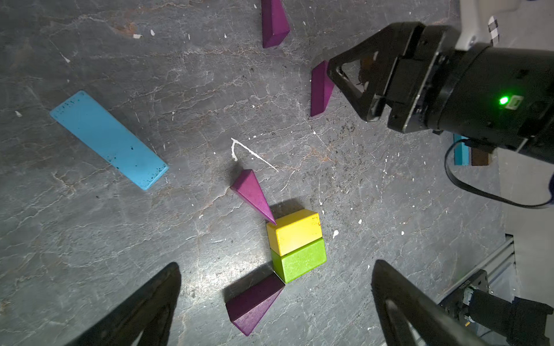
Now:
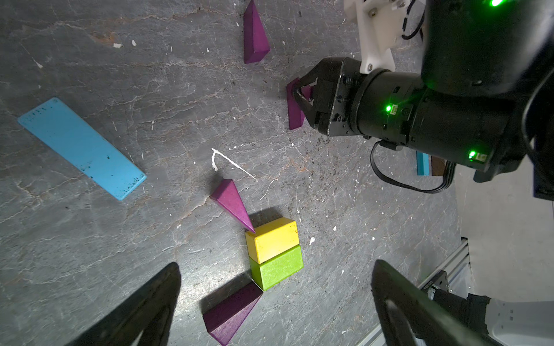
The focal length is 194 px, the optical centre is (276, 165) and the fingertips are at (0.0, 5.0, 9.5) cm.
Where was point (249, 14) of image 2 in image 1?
out of view
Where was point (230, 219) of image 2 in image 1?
[251, 210]
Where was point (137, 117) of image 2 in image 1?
[158, 108]
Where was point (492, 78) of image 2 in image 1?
out of view
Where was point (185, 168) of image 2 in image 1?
[205, 158]
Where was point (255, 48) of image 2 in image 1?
[274, 30]
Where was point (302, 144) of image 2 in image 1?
[325, 132]
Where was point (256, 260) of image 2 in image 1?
[277, 252]
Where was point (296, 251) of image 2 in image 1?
[319, 244]
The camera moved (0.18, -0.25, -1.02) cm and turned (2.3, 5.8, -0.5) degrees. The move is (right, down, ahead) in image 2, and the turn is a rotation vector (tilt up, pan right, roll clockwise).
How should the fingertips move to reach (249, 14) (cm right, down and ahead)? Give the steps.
Same point in image 1: out of view, so can't triangulate
Depth ~ 23.9 cm
Right of the camera ~ -3.4 cm
Down from the camera ~ -17.5 cm
From the fingertips = (right, down, depth) - fingertips = (-3.4, -17.5, 23.9) - (0.0, 5.0, 9.5) = (-3.4, -22.5, 14.4) cm
Would closing now pinch that exact spot? no
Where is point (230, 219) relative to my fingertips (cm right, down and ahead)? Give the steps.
Same point in image 1: (251, 210)
Lens distortion: small
With the camera's turn undone = (251, 210) rotated by (-2.3, -5.8, 0.5) degrees = (230, 219)
Parallax in x = 230 - 230 = 0 px, too small to triangulate
Depth ~ 23.3 cm
Right of the camera ~ -5.6 cm
Down from the camera ~ 6.1 cm
From the fingertips = (right, down, depth) - fingertips = (-5.6, 6.1, 23.3) - (0.0, 5.0, 9.5) = (-5.6, 1.1, 13.8) cm
Would closing now pinch that exact spot? no
